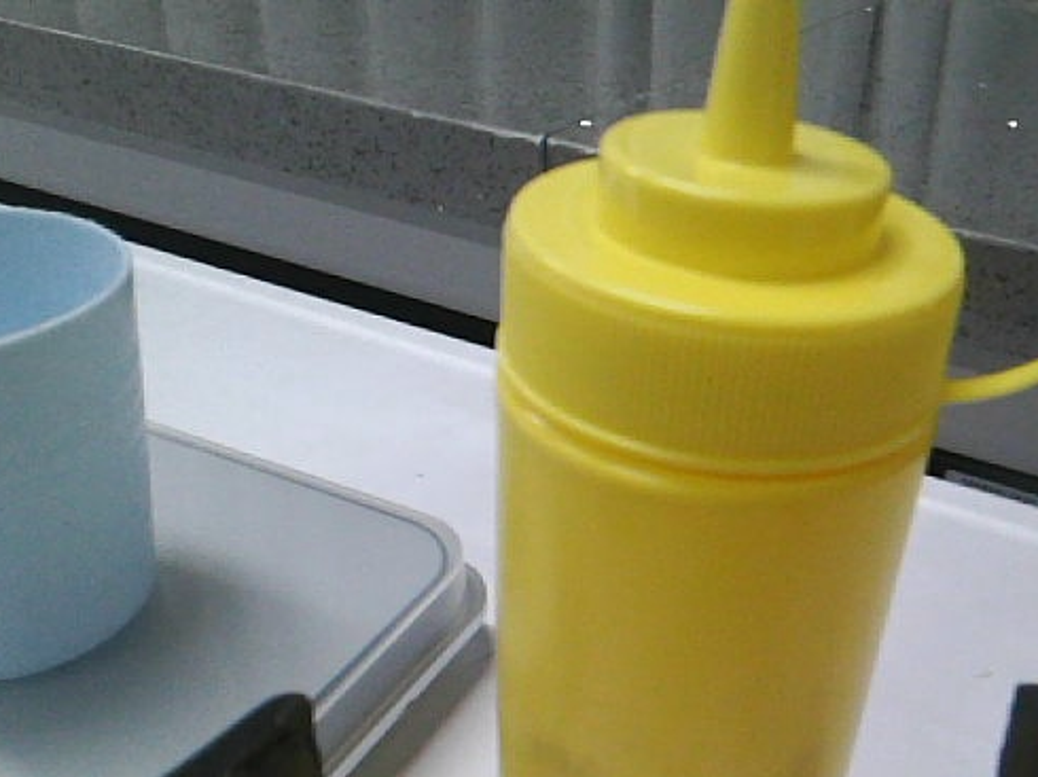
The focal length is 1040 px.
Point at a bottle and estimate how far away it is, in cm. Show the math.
Location: (712, 593)
Edges: (500, 508), (911, 508)
Size in the image = 911 - 500 = 411 px
Real size ≈ 5.5 cm
Distance = focal length × real size / size in the image = 1040 × 5.5 / 411 = 13.9 cm
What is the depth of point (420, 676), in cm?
26.3
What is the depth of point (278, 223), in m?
0.486
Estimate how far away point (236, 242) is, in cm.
50.8
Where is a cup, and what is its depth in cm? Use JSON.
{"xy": [56, 443], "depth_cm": 20.1}
